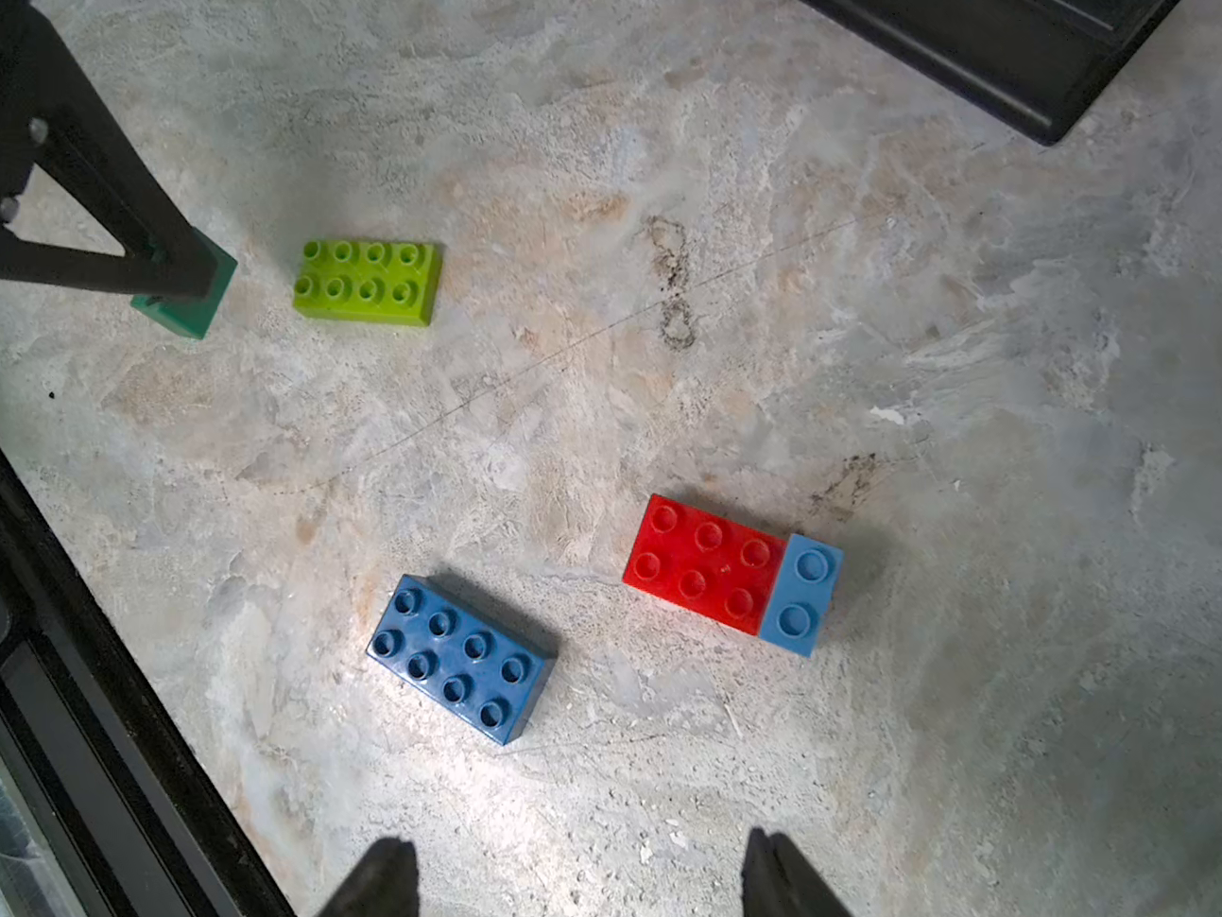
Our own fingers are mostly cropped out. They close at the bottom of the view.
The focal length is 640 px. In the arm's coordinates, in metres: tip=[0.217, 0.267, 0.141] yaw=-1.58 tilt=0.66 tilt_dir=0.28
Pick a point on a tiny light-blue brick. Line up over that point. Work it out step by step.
Tiny light-blue brick: at (471, 666)
Where the gripper would land: (651, 729)
Offset right in the picture ≈ -0.061 m
Offset up in the picture ≈ 0.019 m
Picture right, in the arm's axes = (cos(yaw), sin(yaw)) = (cos(-1.58), sin(-1.58)) = (-0.009, -1.000)
Picture up, in the arm's axes = (-sin(yaw), cos(yaw)) = (1.000, -0.009)
Move = offset right × picture right + offset up × picture up = -0.061 × (-0.009, -1.000) + 0.019 × (1.000, -0.009) = (0.020, 0.061) m
New position = tip + move = (0.217, 0.267) + (0.020, 0.061) = (0.237, 0.328) m
Distance to move = √(0.020² + 0.061²) = 0.064 m
Lined up before the move (within 0.02 m)? 0.064 ≥ 0.02, so no
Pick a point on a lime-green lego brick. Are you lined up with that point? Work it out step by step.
Lime-green lego brick: at (357, 280)
Where the gripper would land: (651, 729)
Offset right in the picture ≈ -0.122 m
Offset up in the picture ≈ 0.168 m
Picture right, in the arm's axes = (cos(yaw), sin(yaw)) = (cos(-1.58), sin(-1.58)) = (-0.009, -1.000)
Picture up, in the arm's axes = (-sin(yaw), cos(yaw)) = (1.000, -0.009)
Move = offset right × picture right + offset up × picture up = -0.122 × (-0.009, -1.000) + 0.168 × (1.000, -0.009) = (0.169, 0.120) m
New position = tip + move = (0.217, 0.267) + (0.169, 0.120) = (0.386, 0.387) m
Distance to move = √(0.169² + 0.120²) = 0.207 m
Lined up (within 0.02 m)? 0.207 ≥ 0.02, so no
